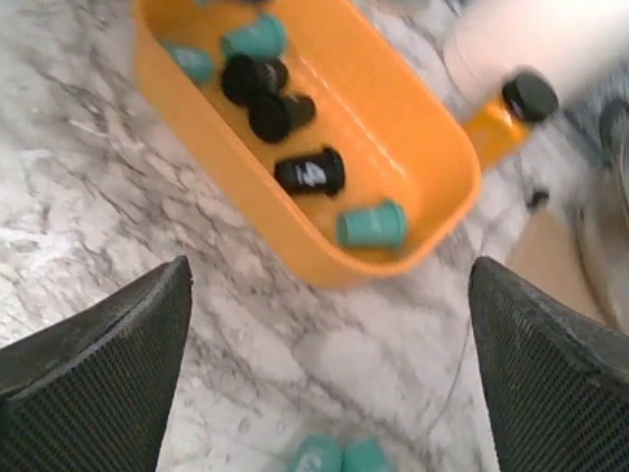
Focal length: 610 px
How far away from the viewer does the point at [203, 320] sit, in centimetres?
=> 36.4 cm
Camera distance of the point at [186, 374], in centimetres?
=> 34.6 cm
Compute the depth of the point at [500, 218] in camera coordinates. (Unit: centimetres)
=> 51.2 cm
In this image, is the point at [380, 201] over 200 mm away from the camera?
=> yes
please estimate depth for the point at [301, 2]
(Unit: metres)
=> 0.457 m
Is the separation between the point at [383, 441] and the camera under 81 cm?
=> yes
